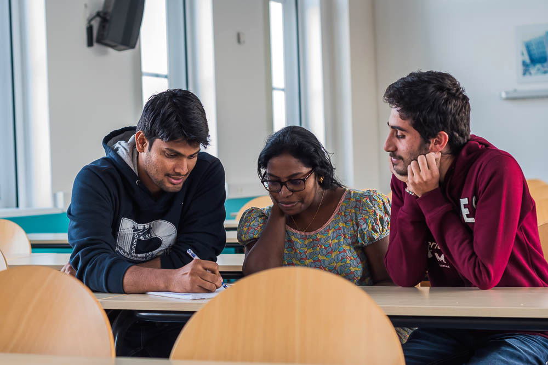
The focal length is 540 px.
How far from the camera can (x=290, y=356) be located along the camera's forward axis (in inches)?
34.7

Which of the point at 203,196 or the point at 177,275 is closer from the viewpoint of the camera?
the point at 177,275

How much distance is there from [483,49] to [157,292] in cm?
558

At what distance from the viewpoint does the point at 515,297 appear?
128cm

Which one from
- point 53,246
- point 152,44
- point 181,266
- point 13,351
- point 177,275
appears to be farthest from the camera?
point 152,44

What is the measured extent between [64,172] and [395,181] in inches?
93.9

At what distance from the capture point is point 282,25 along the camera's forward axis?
5844 mm

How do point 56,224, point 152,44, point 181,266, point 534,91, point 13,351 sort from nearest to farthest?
point 13,351 < point 181,266 < point 56,224 < point 152,44 < point 534,91

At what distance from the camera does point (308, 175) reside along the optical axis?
185cm

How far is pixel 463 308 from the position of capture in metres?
1.20

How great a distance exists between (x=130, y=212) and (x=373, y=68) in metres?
5.25

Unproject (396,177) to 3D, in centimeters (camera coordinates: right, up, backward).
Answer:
(38, 2, -168)

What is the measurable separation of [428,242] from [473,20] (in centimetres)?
522

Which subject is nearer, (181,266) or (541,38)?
(181,266)

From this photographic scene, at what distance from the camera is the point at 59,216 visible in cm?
350

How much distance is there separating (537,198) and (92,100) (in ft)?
9.38

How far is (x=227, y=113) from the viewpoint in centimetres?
474

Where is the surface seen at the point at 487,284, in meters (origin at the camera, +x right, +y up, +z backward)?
(0.54, -0.26, -1.38)

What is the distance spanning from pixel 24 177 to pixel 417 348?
276 centimetres

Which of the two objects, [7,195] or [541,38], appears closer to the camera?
[7,195]

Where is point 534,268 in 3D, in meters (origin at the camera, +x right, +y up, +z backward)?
(0.70, -0.23, -1.47)

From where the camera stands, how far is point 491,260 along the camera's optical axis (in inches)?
53.7

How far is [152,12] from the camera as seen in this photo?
14.1 ft
